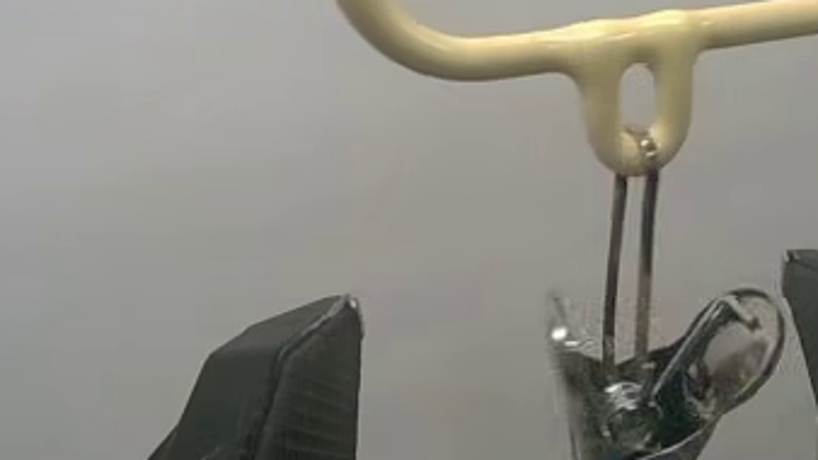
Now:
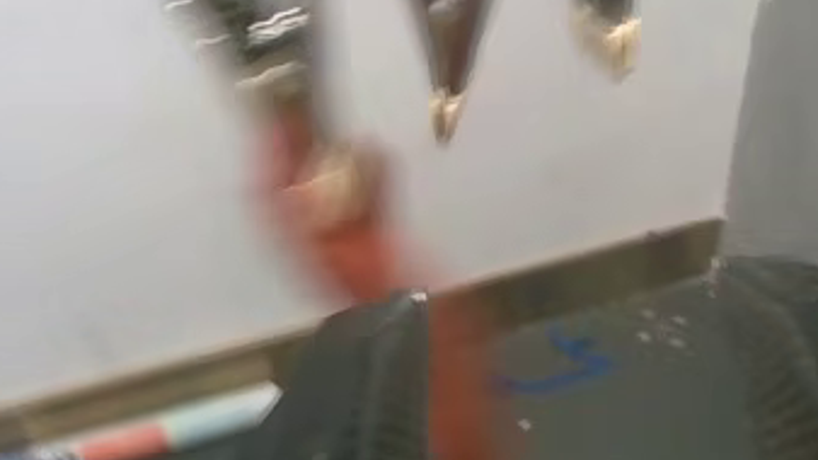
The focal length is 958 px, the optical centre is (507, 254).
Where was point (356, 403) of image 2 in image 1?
on the gripper
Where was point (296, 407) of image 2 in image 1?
on the gripper
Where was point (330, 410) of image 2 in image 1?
on the gripper
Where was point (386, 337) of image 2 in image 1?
on the gripper
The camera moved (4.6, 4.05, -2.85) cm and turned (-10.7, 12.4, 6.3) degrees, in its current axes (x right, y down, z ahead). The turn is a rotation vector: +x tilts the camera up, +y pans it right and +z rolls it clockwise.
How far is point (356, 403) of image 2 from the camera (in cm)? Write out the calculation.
In image 1: it moves with the camera, so can't triangulate
Depth ≈ 7.7 cm
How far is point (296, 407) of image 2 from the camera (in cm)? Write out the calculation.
In image 1: it moves with the camera, so can't triangulate
Depth ≈ 7.8 cm
